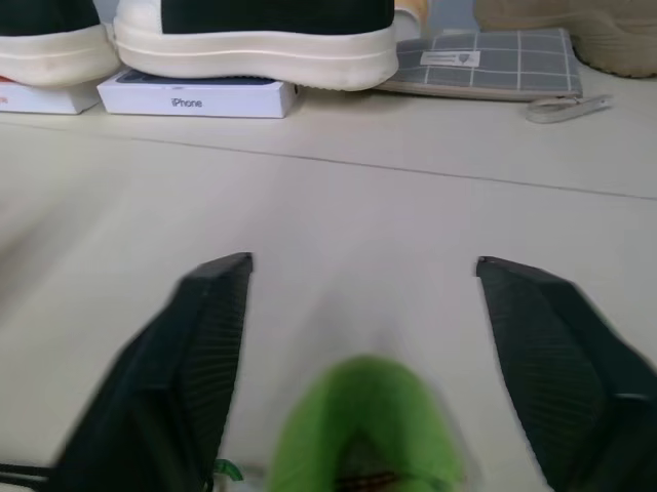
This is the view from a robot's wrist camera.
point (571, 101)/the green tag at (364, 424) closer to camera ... The green tag at (364, 424).
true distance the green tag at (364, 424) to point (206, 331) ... 7.9 centimetres.
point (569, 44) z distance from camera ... 37.3 centimetres.
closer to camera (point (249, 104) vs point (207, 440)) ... Point (207, 440).
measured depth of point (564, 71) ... 34.3 centimetres.
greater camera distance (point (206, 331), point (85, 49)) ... Point (85, 49).
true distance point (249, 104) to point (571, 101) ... 26.3 centimetres.
